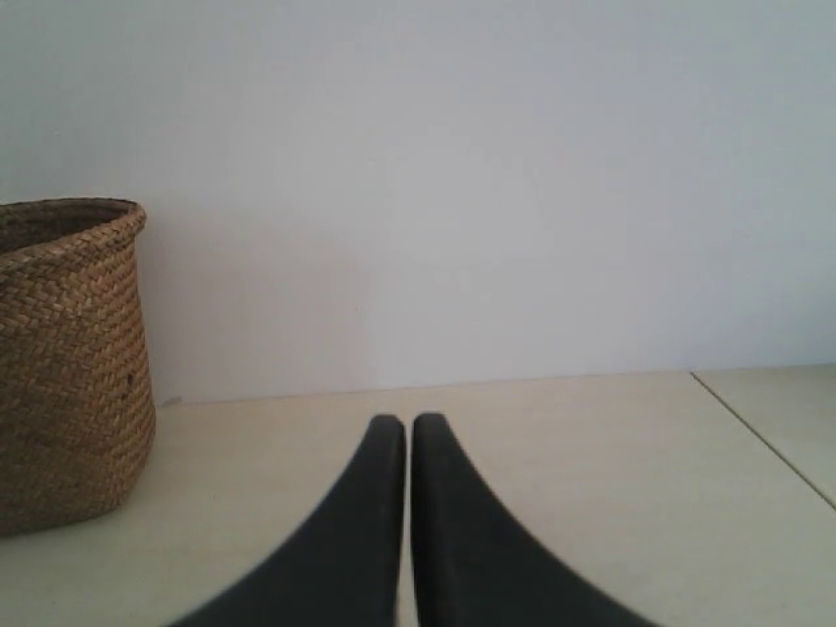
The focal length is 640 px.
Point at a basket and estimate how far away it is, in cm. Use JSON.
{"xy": [64, 361], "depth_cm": 47.5}
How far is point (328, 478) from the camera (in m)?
0.582
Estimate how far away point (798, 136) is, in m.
0.652
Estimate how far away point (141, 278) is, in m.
0.659
